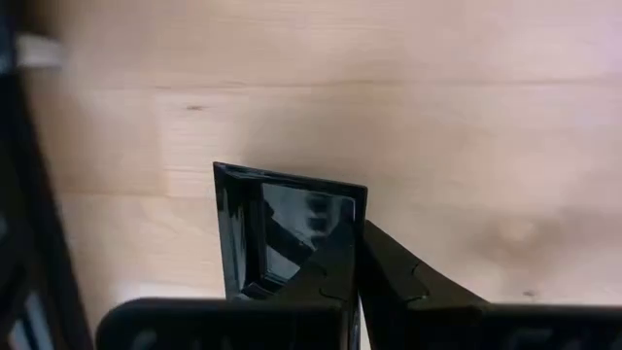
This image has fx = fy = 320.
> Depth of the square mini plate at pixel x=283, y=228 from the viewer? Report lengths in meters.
Roughly 0.128 m from the viewpoint.
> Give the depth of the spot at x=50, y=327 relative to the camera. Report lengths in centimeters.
Its depth is about 16.1 cm.
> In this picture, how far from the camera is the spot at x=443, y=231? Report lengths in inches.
5.2 in from the camera.
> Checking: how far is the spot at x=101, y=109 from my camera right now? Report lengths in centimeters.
Roughly 13.6 cm.
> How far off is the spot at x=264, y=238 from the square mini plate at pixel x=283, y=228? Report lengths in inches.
Roughly 0.4 in.
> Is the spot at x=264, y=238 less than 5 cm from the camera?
no
